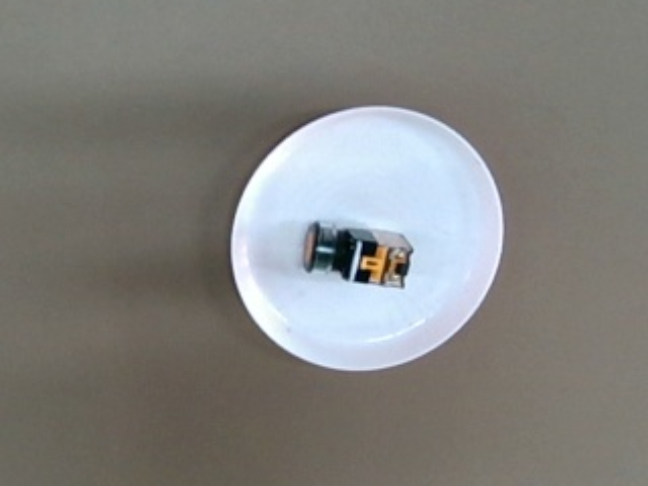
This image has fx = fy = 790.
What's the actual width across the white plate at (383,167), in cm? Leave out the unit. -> 18.5
